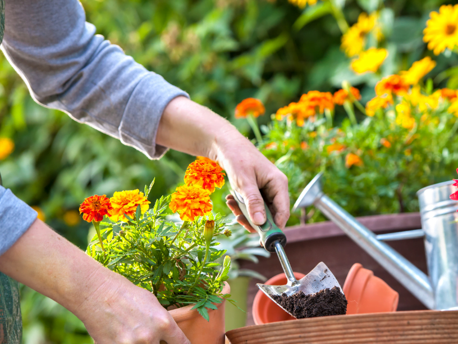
What's the range from the camera to the garden trowel seen at 276,246 (meters)? Number only.
1.26
How much farther from the camera is the surface at 440,35 than the surface at 178,126 (meters)? Number only.
0.81
Need depth of the metal watering can seen at 438,239 from the camera. (in meters) Number only.
1.50
When you look at this picture and think about how far things are from the camera, which would you say is nearer, the surface at 196,307 or the surface at 69,60?
surface at 196,307
How much distance lies between the surface at 69,60 and the garden trowel seen at 276,246, point to point (meters)? Number only.
0.46
